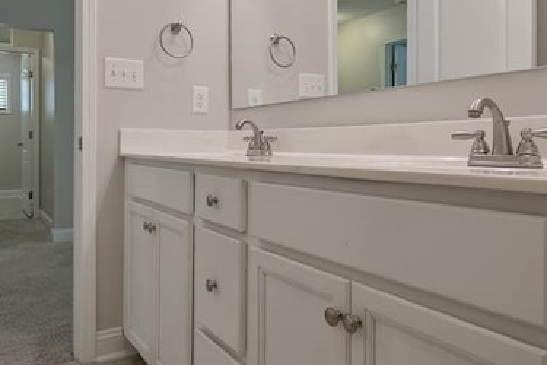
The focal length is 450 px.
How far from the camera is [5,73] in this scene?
6.33 meters

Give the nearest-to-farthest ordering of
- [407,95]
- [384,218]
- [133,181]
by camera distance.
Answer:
[384,218], [407,95], [133,181]

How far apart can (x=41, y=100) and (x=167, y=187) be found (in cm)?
442

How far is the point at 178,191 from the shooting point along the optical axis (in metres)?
1.32

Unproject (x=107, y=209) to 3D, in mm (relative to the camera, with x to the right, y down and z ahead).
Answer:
(-685, 111, 1791)

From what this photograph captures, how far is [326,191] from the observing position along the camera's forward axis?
2.65 ft

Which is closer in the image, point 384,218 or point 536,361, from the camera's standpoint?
point 536,361

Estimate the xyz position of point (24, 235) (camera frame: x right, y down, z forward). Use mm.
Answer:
(-2387, 510, 4086)

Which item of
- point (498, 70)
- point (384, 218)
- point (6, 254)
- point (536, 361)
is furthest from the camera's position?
point (6, 254)

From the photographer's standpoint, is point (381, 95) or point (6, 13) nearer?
point (381, 95)

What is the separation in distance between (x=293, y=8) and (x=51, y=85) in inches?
129

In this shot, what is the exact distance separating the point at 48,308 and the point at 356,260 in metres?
2.14

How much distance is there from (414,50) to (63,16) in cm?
362

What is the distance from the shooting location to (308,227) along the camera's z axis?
84cm

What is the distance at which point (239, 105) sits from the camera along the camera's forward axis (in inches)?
79.8

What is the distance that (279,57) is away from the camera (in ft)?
6.11

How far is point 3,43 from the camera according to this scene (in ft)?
17.1

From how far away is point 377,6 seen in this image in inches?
58.8

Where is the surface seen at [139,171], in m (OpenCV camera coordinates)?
(-0.50, -0.04, 1.62)

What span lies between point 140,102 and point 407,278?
1461 mm

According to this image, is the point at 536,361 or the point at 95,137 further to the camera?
the point at 95,137

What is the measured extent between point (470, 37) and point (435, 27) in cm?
12

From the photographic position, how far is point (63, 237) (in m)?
3.95
